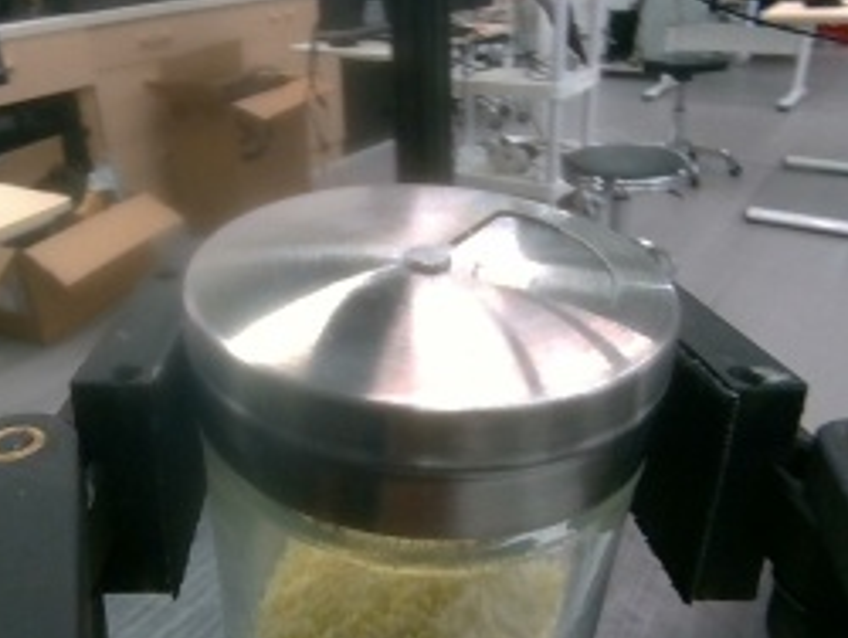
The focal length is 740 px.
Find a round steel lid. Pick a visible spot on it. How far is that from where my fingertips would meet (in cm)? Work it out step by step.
Where the fingertips would meet: pixel (389, 335), depth ~ 11.4 cm
Round steel lid: pixel (432, 327), depth ~ 7.2 cm
Ahead = object depth - fingertip depth = 7.2 - 11.4 = -4.2 cm
Right of the fingertips ~ 0.1 cm
Down from the fingertips ~ -0.4 cm
Total distance = sqrt(ahead**2 + right**2 + down**2) = sqrt((-4.2)**2 + 0.1**2 + (-0.4)**2) = 4.2 cm
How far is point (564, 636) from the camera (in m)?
0.08
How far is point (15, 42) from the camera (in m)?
2.27
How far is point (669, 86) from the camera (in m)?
4.47
